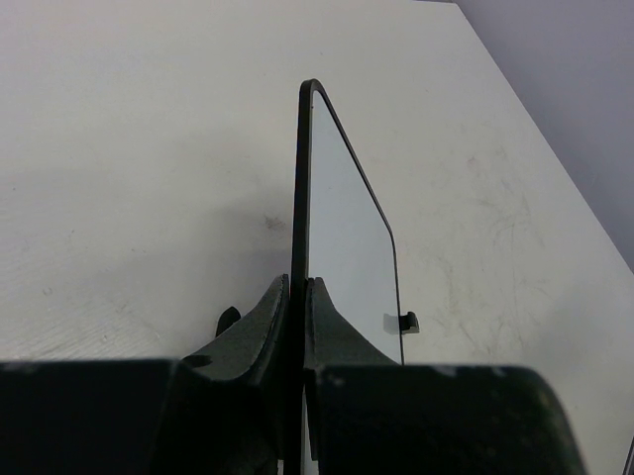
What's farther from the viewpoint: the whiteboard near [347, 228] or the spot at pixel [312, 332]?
the whiteboard near [347, 228]
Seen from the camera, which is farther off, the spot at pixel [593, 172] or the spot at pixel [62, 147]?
the spot at pixel [593, 172]
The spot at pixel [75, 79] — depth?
~0.285m
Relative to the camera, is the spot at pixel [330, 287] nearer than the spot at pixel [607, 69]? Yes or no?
yes
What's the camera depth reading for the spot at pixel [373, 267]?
~0.273m
